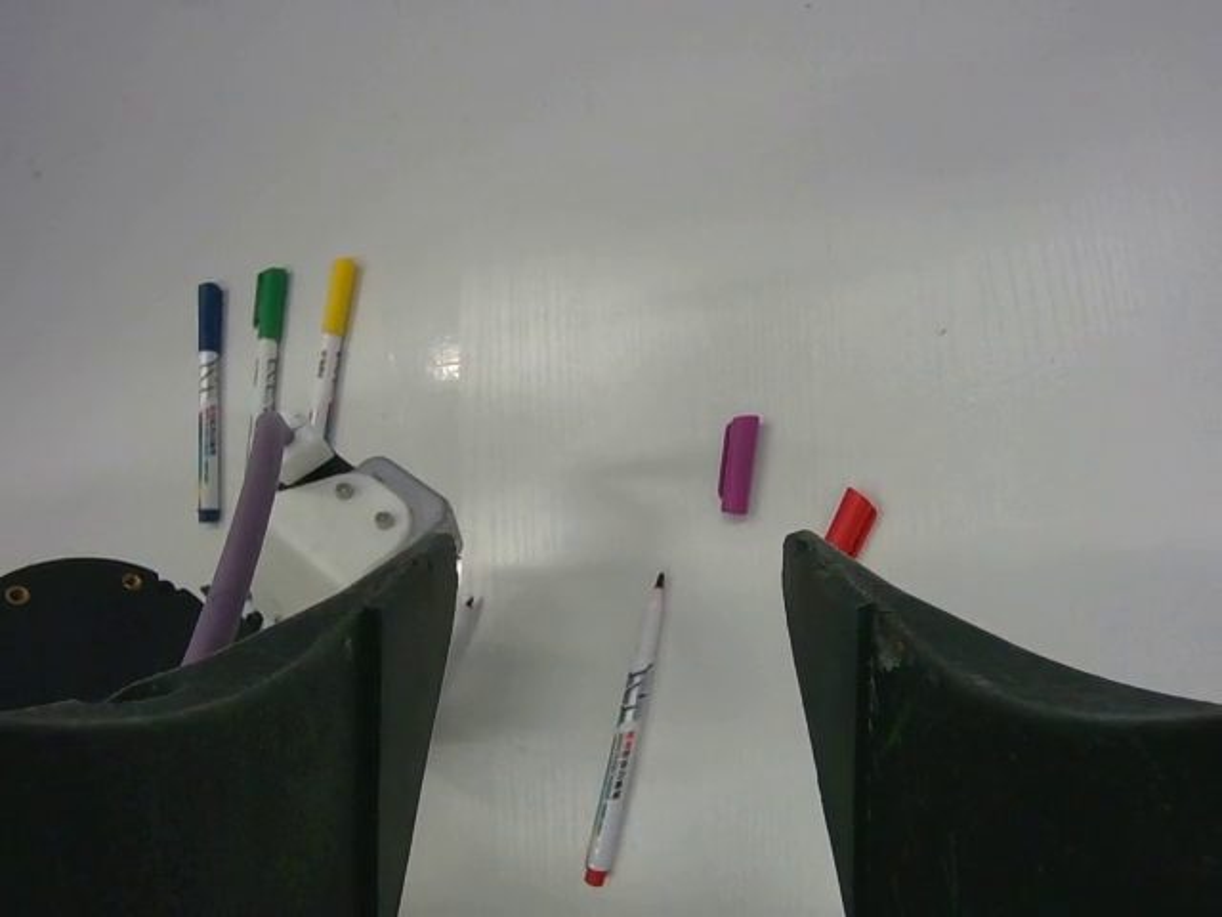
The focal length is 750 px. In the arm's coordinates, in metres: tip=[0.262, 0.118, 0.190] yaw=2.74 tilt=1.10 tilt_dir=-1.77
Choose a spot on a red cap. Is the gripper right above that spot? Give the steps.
Red cap: pixel (854, 516)
Spot straight below the gripper: (782, 573)
Offset right in the picture ≈ 0.031 m
Offset up in the picture ≈ 0.022 m
Picture right, in the arm's axes = (cos(yaw), sin(yaw)) = (cos(2.74), sin(2.74)) = (-0.920, 0.391)
Picture up, in the arm's axes = (-sin(yaw), cos(yaw)) = (-0.391, -0.920)
Move = offset right × picture right + offset up × picture up = 0.031 × (-0.920, 0.391) + 0.022 × (-0.391, -0.920) = (-0.037, -0.008) m
New position = tip + move = (0.262, 0.118) + (-0.037, -0.008) = (0.225, 0.110) m
Distance to move = √((-0.037)² + (-0.008)²) = 0.038 m
Lined up (within 0.02 m)? 0.038 ≥ 0.02, so no
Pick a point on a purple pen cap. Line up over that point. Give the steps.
Purple pen cap: pixel (745, 428)
Spot straight below the gripper: (782, 573)
Offset right in the picture ≈ -0.010 m
Offset up in the picture ≈ 0.060 m
Picture right, in the arm's axes = (cos(yaw), sin(yaw)) = (cos(2.74), sin(2.74)) = (-0.920, 0.391)
Picture up, in the arm's axes = (-sin(yaw), cos(yaw)) = (-0.391, -0.920)
Move = offset right × picture right + offset up × picture up = -0.010 × (-0.920, 0.391) + 0.060 × (-0.391, -0.920) = (-0.014, -0.059) m
New position = tip + move = (0.262, 0.118) + (-0.014, -0.059) = (0.248, 0.059) m
Distance to move = √((-0.014)² + (-0.059)²) = 0.061 m
Already lined up (within 0.02 m)? 0.061 ≥ 0.02, so no
